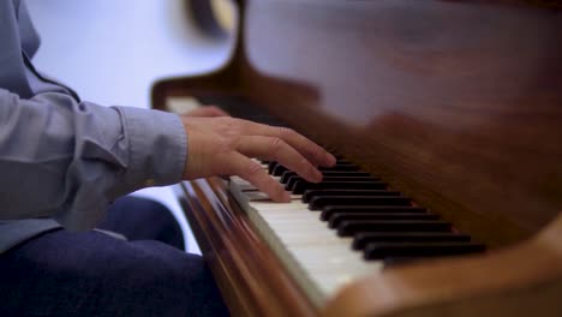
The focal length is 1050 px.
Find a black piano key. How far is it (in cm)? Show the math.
Pixel: (419, 249)
Endpoints: (364, 251), (484, 247)
Span in pixels = √((484 - 364)² + (251 - 247)²) = 120 px
Actual span ≈ 9.6 cm
Depth = focal length · actual span / span in pixels = 1050 · 9.6 / 120 = 84.0 cm
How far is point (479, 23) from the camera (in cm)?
96.1
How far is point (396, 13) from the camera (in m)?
1.107
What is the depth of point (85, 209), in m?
0.981
